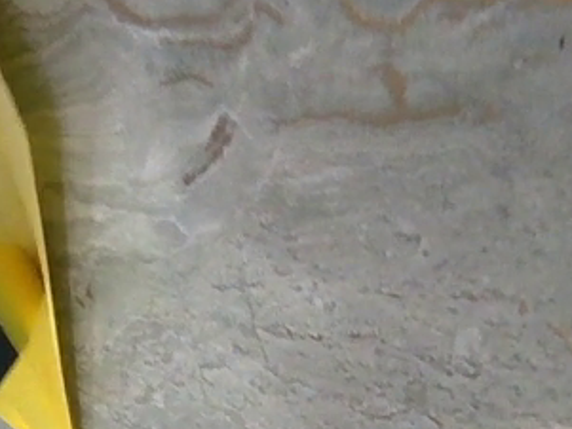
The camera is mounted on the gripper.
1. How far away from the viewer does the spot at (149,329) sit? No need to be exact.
0.20 m
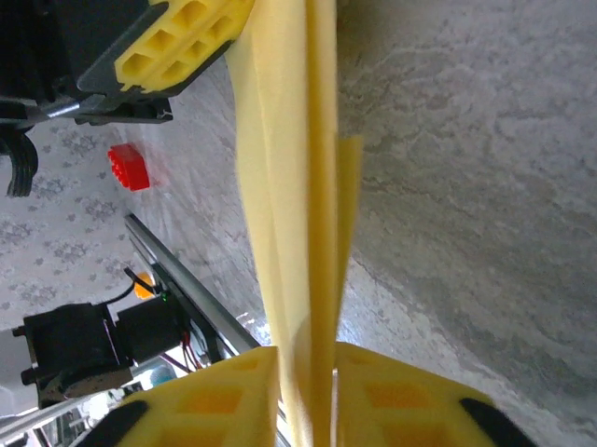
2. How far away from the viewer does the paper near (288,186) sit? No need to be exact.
0.10 m
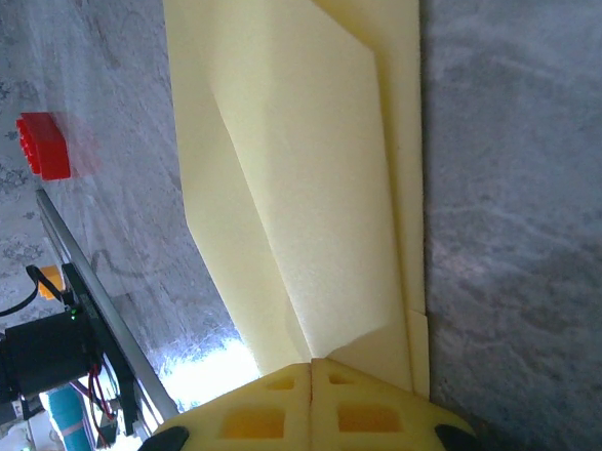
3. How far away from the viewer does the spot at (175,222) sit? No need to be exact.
0.16 m
